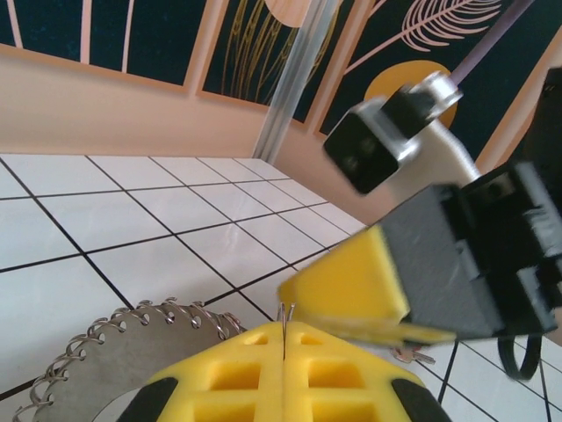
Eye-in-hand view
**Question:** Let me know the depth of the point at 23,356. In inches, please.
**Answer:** 8.1 in

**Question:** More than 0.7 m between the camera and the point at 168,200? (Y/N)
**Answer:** N

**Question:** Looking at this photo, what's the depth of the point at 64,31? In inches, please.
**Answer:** 16.2 in

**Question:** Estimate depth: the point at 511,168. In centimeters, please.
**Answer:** 13.9 cm

